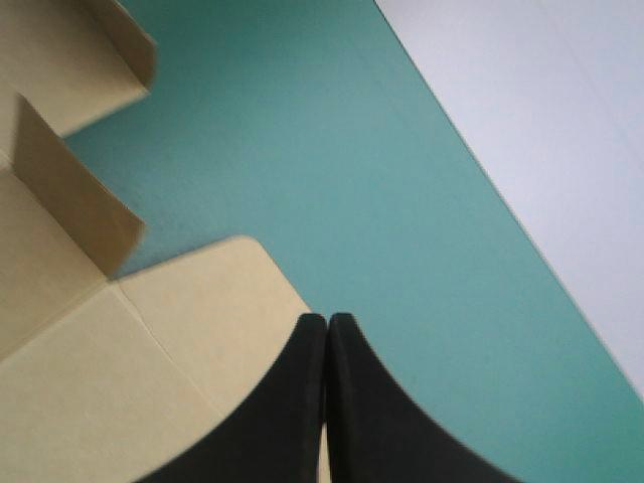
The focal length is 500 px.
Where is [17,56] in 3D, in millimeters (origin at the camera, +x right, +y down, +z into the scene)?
(-197, -105, 325)

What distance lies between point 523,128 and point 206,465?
521 millimetres

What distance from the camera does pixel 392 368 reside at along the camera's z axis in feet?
1.394

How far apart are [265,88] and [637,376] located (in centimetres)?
53.7

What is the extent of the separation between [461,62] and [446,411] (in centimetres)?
33.6

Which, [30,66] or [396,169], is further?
[396,169]

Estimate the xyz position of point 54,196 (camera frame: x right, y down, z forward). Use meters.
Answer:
(-0.158, -0.013, 0.298)

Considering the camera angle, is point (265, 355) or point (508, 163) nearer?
point (265, 355)

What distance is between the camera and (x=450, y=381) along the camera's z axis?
1.481ft

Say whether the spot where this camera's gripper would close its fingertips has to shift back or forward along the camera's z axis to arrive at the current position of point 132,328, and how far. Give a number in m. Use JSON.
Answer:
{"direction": "forward", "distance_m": 0.209}

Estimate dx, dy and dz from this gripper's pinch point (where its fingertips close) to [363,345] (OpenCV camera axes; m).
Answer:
(0.007, -0.006, -0.021)

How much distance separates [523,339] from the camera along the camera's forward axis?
1.659 feet

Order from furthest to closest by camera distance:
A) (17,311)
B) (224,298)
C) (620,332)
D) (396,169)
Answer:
(620,332) → (396,169) → (224,298) → (17,311)

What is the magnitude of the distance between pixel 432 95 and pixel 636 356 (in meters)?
0.390

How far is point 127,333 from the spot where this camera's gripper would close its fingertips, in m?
0.247

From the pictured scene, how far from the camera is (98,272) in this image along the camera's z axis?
0.327 meters

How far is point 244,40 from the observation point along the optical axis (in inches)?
16.07

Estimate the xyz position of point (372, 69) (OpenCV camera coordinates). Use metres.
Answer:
(0.049, -0.139, 0.467)

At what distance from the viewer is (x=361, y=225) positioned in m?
0.433

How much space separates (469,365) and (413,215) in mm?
149

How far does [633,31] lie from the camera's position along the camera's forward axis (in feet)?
1.531

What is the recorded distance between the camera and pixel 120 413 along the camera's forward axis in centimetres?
32.0

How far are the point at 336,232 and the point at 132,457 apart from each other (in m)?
0.218

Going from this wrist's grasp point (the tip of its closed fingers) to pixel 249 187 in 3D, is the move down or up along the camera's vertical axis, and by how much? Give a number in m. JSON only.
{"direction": "up", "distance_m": 0.056}

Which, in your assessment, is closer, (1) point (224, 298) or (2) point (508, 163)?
(1) point (224, 298)

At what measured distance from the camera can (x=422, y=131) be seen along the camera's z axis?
0.484 metres

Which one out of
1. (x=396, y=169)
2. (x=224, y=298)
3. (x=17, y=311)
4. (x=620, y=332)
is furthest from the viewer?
(x=620, y=332)
